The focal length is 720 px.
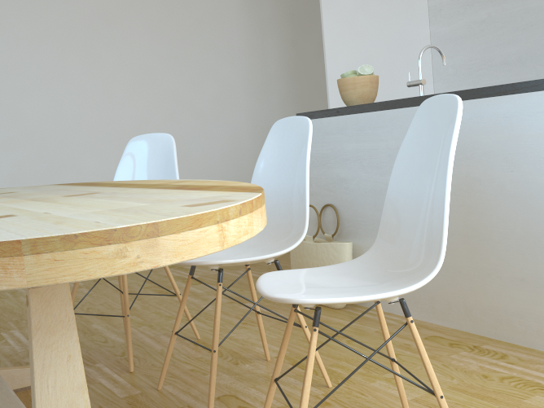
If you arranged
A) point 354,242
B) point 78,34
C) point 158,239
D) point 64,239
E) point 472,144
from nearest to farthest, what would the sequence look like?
point 64,239
point 158,239
point 472,144
point 354,242
point 78,34

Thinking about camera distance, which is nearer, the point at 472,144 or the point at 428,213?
the point at 428,213

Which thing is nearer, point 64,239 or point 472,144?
point 64,239

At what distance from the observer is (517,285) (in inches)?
103

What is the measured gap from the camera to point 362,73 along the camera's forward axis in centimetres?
344

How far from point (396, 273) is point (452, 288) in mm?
1179

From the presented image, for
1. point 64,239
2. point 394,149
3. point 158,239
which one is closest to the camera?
point 64,239

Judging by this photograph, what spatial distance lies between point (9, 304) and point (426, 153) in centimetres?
319

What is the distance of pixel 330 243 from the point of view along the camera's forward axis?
3.39m

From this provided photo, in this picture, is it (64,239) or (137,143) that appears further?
(137,143)

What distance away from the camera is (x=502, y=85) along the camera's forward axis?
2.56 m

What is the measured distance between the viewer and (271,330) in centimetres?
315

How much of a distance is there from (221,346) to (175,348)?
193 mm

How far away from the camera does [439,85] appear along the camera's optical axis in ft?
17.5

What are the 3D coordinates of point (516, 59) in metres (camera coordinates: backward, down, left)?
(-4.70, -0.94, -1.60)

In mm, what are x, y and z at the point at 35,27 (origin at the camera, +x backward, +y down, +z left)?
(-5220, -1280, 1713)

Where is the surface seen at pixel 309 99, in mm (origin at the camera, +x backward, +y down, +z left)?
(-6436, -932, -332)

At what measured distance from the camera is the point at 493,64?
486 centimetres

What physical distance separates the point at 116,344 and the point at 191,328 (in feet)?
1.16

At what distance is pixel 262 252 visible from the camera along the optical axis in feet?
7.99

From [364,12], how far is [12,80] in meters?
2.54

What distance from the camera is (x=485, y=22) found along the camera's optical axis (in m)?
4.88

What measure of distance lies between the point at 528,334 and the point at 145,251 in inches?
77.5
